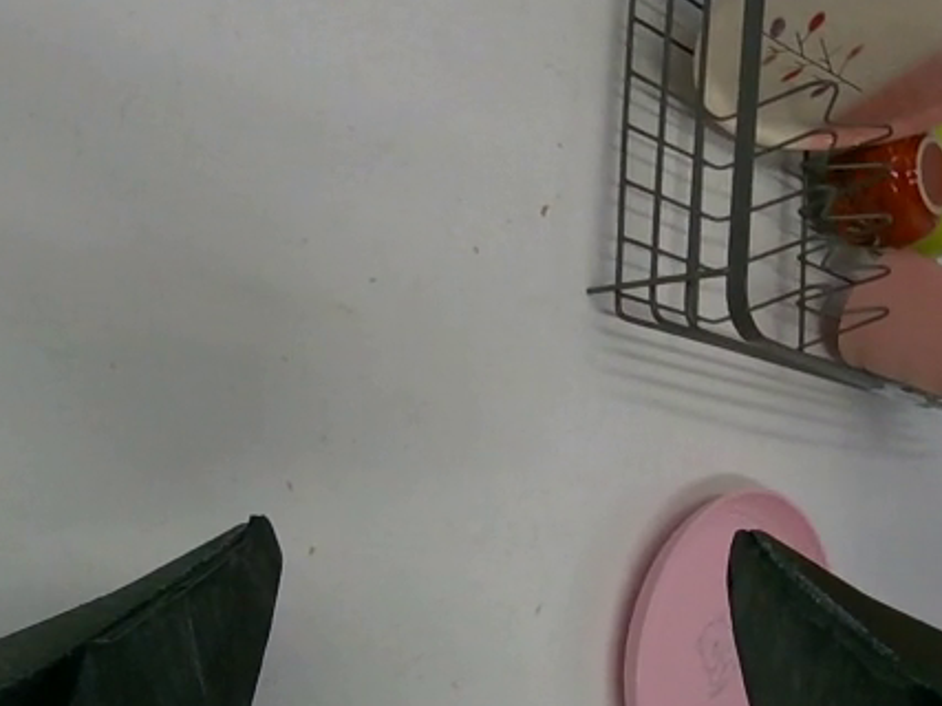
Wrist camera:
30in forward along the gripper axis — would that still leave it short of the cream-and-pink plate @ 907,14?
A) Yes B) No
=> B
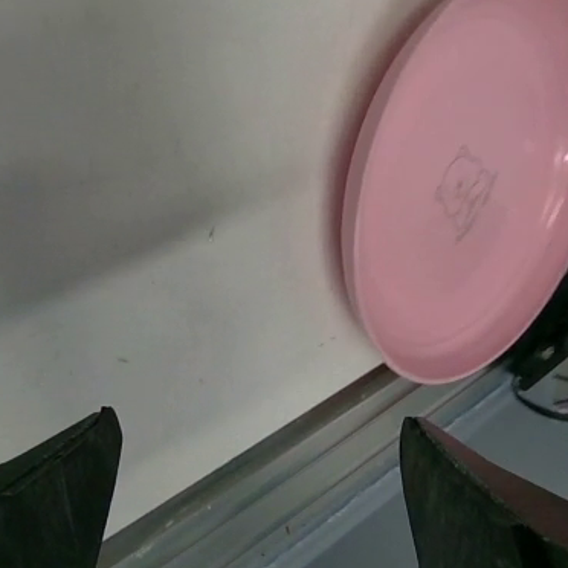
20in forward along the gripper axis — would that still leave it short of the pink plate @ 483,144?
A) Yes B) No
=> B
